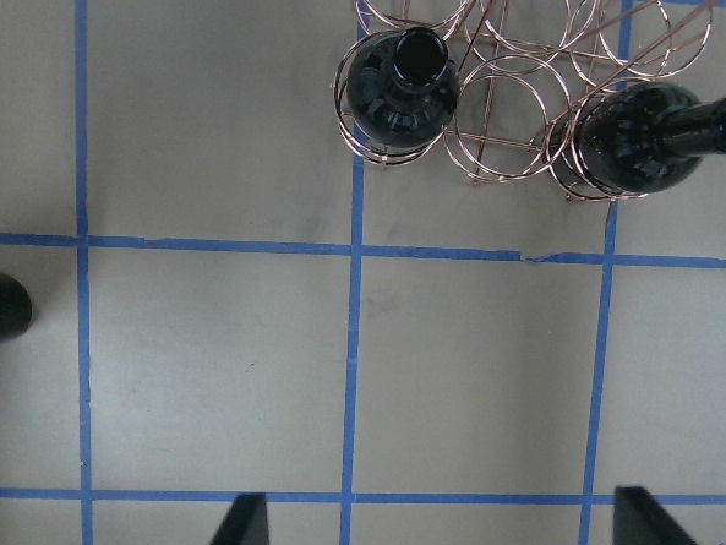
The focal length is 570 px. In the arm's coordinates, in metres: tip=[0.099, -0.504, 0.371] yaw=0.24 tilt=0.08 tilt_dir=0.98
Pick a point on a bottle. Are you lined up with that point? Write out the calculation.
Bottle: pixel (400, 59)
Going straight down, the gripper lands at: (384, 332)
Gap right in the image: about 0.001 m
Gap up in the image: about 0.158 m
Image right, in the arm's axes = (cos(yaw), sin(yaw)) = (cos(0.24), sin(0.24)) = (0.971, 0.238)
Image up, in the arm's axes = (-sin(yaw), cos(yaw)) = (-0.238, 0.971)
Move = gap right * image right + gap up * image up = 0.001 * (0.971, 0.238) + 0.158 * (-0.238, 0.971) = (-0.037, 0.154) m
New position = tip + move = (0.099, -0.504) + (-0.037, 0.154) = (0.062, -0.350) m
Distance to move = sqrt((-0.037)^2 + 0.154^2) = 0.158 m
Lined up (within 0.02 m)? 0.158 >= 0.02, so no
